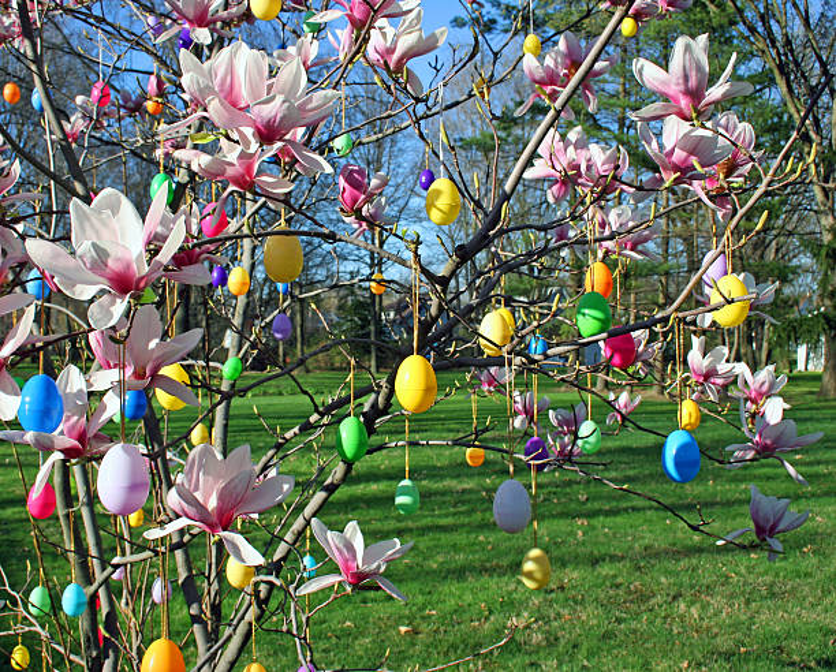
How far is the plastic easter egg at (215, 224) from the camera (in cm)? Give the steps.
Opposite edges: (213, 202), (213, 237)
Actual size ≈ 5.6 cm
Size in the image = 237 - 202 = 35 px
Focal length ≈ 710 px
Depth = focal length · actual size / size in the image = 710 · 5.6 / 35 = 113.6 cm
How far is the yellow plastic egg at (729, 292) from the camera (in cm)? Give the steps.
Opposite edges: (729, 274), (729, 328)
Actual size ≈ 9.5 cm
Size in the image = 328 - 274 = 54 px
Depth = focal length · actual size / size in the image = 710 · 9.5 / 54 = 124.9 cm
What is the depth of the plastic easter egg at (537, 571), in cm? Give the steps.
Opposite edges: (535, 547), (535, 590)
Actual size ≈ 7.3 cm
Size in the image = 590 - 547 = 43 px
Depth = focal length · actual size / size in the image = 710 · 7.3 / 43 = 120.5 cm
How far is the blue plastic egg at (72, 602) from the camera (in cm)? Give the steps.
Opposite edges: (73, 582), (73, 618)
Actual size ≈ 8.0 cm
Size in the image = 618 - 582 = 36 px
Depth = focal length · actual size / size in the image = 710 · 8.0 / 36 = 157.8 cm
